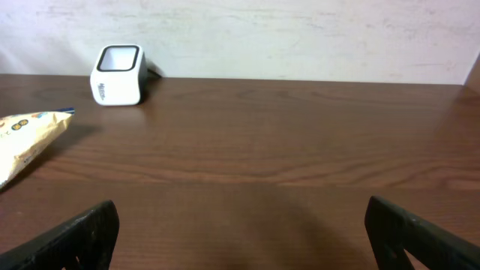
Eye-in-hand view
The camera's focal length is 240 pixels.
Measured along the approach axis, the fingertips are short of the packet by 22cm.
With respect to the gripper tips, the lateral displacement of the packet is 28cm left.
